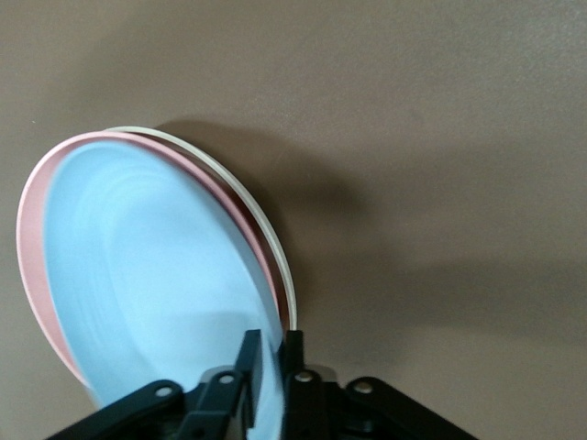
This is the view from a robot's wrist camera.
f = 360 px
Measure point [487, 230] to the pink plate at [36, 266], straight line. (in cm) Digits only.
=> 26.3
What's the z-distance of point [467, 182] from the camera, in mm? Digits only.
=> 155
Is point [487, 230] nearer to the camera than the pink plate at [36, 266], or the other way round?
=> point [487, 230]
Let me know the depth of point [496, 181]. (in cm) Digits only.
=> 15.0
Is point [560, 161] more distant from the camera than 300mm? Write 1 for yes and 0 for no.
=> 0
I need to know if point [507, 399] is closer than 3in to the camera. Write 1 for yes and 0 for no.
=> 0
